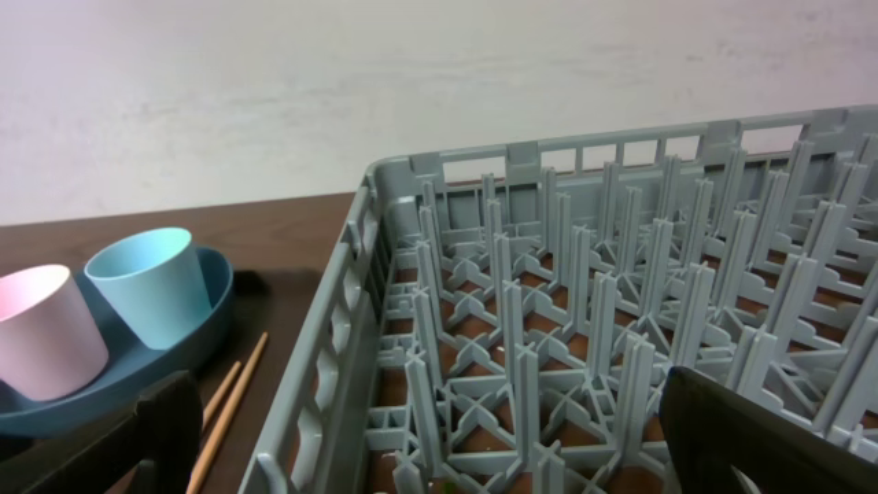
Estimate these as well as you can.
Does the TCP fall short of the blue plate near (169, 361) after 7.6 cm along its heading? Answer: yes
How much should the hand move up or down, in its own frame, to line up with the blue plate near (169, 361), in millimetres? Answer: 131 down
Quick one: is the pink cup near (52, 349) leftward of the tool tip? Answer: yes
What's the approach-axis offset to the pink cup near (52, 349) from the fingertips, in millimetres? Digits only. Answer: 182
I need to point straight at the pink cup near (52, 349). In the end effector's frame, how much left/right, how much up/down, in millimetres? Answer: 274 left, 127 down
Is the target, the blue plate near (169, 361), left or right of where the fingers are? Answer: left
